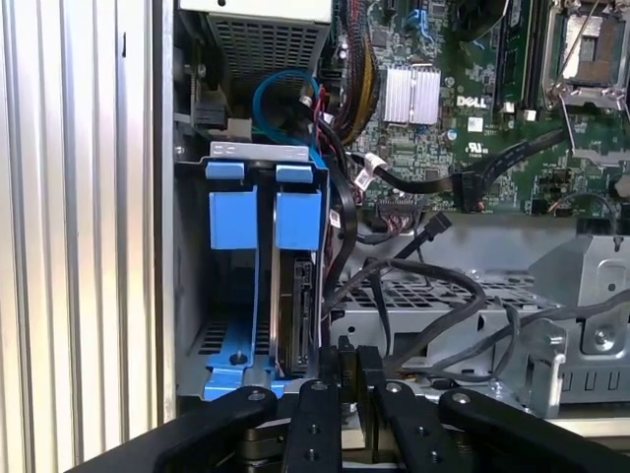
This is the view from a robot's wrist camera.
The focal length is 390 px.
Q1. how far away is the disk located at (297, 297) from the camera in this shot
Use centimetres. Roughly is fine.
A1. Estimated at 19 cm.

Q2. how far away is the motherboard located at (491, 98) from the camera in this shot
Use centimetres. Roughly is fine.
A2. Estimated at 32 cm.

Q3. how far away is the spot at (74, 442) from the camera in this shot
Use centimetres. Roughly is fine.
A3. Estimated at 33 cm.

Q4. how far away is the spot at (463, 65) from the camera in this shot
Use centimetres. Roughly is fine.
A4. Estimated at 32 cm.

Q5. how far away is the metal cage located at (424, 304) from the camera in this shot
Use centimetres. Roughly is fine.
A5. Estimated at 27 cm.

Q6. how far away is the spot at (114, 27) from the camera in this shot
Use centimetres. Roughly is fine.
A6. Estimated at 30 cm.

